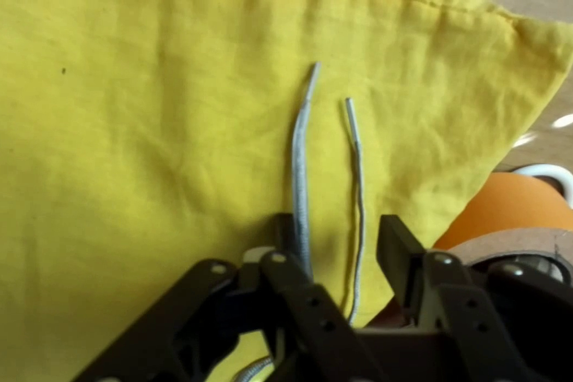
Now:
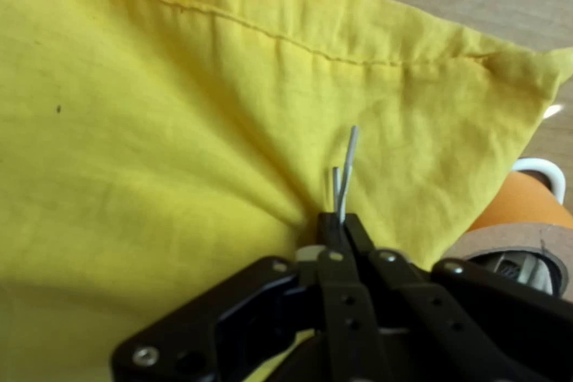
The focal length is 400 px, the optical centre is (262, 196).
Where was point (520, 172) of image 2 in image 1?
[535, 177]
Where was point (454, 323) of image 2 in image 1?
on the gripper
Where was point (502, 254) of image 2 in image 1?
[516, 257]
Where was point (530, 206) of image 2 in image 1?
[546, 212]
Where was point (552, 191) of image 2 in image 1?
[564, 197]
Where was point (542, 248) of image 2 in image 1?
[555, 253]
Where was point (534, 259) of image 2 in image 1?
[547, 263]
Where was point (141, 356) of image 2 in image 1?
on the gripper
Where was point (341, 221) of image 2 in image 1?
moved
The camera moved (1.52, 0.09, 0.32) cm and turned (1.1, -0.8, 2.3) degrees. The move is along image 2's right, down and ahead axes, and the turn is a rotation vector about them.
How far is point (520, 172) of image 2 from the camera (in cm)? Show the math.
Same point in image 1: (535, 177)
Lens distortion: small
With the camera's turn undone = (535, 177) rotated by (-1.1, 0.8, -2.3) degrees = (542, 173)
Parallax in x = 542 - 520 = 22 px
Pixels from centre = 542 - 262 = 280 px
Depth = (focal length * move right - pixels from centre * move ahead) / parallax = (400 * 1.52 - 280 * 0.32) / 22 = (608 - 89.6) / 22 = 518.4 / 22 = 23.6 cm
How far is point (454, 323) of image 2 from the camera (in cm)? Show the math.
Same point in image 1: it moves with the camera, so can't triangulate
Depth by eye ~ 8.9 cm
